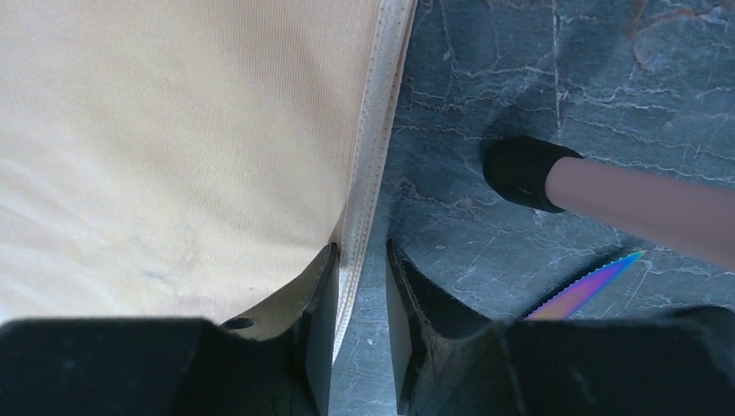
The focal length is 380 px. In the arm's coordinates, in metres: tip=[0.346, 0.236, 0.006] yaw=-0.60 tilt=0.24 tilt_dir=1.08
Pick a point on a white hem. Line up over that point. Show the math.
White hem: at (368, 173)
Going straight down, the gripper lands at: (361, 251)
Error right in the image ≈ 0.003 m
Error up in the image ≈ 0.036 m
Image right, in the arm's axes = (cos(yaw), sin(yaw)) = (cos(-0.60), sin(-0.60)) = (0.825, -0.565)
Image up, in the arm's axes = (-sin(yaw), cos(yaw)) = (0.565, 0.825)
Move = error right * image right + error up * image up = 0.003 * (0.825, -0.565) + 0.036 * (0.565, 0.825) = (0.023, 0.028) m
New position = tip + move = (0.346, 0.236) + (0.023, 0.028) = (0.369, 0.264) m
Length of the move = sqrt(0.023^2 + 0.028^2) = 0.036 m
Already lined up (within 0.02 m)? 0.036 >= 0.02, so no
